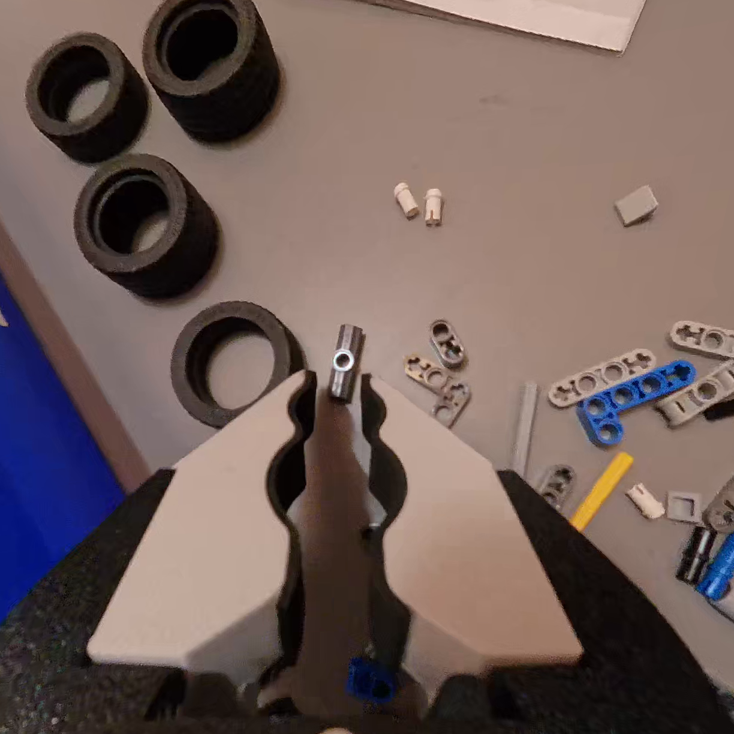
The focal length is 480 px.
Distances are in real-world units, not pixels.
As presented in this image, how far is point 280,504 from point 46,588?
1.50 inches

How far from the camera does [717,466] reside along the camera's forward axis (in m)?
0.14

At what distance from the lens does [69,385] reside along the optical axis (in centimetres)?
17.7

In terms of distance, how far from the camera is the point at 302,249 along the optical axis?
17.6 centimetres

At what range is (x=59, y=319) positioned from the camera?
0.18 metres

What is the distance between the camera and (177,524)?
0.08 m

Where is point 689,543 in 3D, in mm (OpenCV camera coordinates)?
(91, 51, 138)

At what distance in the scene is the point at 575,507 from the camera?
145mm

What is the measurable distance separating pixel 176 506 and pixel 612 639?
7.2cm

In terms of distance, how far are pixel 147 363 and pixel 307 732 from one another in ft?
0.50

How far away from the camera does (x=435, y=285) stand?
16.7 centimetres

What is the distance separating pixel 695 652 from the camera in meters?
0.13

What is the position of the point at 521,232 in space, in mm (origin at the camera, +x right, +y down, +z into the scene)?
(49, -42, 166)

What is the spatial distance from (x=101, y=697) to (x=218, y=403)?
0.12m

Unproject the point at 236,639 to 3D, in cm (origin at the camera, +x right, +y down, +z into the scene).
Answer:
(-1.8, 3.7, 6.1)

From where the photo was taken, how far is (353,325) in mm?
167
